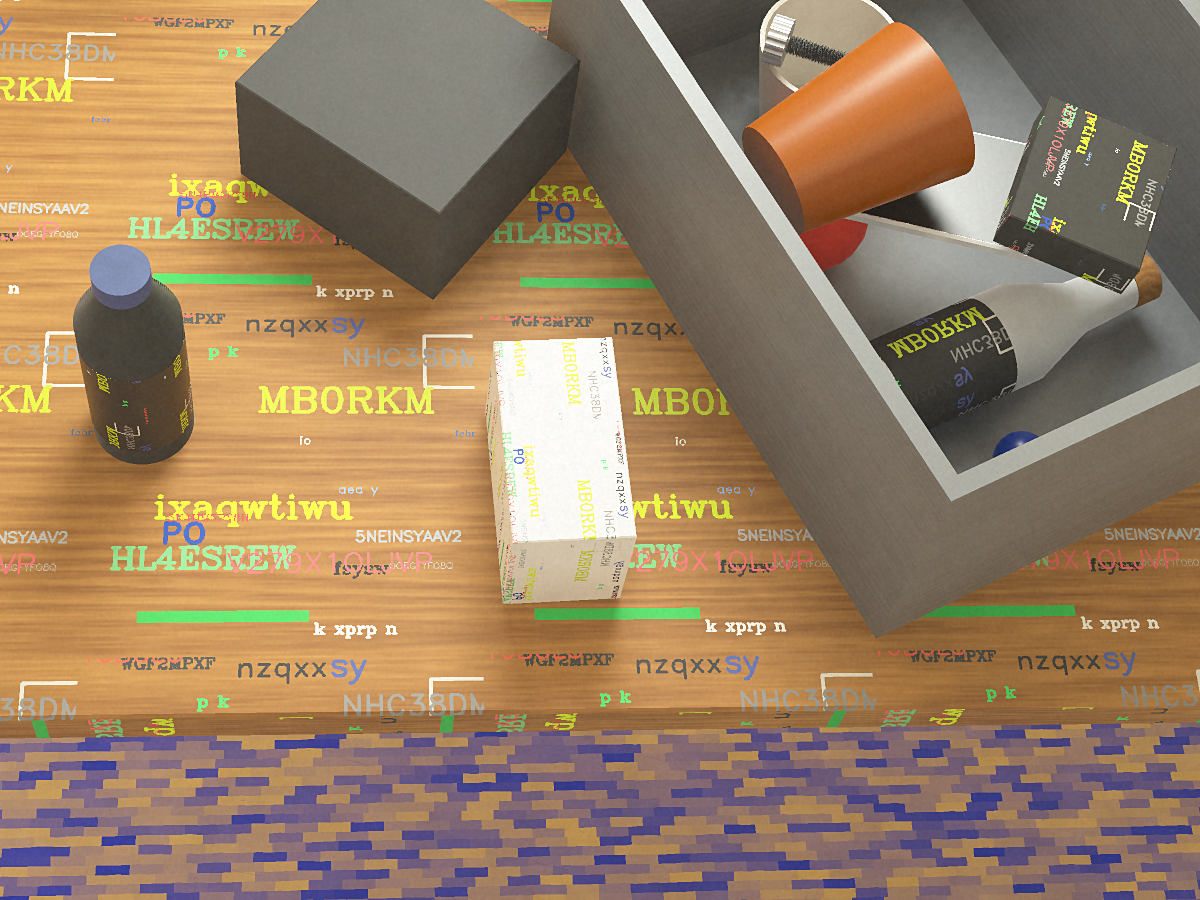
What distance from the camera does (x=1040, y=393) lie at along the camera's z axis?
1304 millimetres

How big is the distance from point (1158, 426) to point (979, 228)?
0.159 meters

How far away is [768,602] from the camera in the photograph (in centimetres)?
122.5

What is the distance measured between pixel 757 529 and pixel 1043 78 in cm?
36.6

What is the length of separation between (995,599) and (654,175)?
0.305 m

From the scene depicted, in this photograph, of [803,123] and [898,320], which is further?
[898,320]

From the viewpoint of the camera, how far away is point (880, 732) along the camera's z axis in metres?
2.112

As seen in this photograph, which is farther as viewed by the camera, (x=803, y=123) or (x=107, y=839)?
(x=107, y=839)

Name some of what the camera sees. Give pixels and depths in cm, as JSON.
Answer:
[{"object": "bottle", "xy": [133, 359], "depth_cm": 112.7}]

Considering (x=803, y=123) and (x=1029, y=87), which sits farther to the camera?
(x=1029, y=87)

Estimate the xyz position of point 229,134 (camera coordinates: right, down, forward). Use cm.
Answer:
(-22.3, -19.0, 133.3)

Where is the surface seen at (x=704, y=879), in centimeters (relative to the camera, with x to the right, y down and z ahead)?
(9.6, 39.3, 202.6)

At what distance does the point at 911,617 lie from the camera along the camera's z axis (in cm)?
122.1

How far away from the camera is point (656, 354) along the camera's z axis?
4.240 ft

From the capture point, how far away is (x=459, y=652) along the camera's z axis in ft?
3.911

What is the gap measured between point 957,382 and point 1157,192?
0.150 meters

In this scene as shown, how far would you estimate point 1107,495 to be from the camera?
121.2 centimetres

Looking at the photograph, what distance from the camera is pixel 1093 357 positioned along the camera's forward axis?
4.331 feet
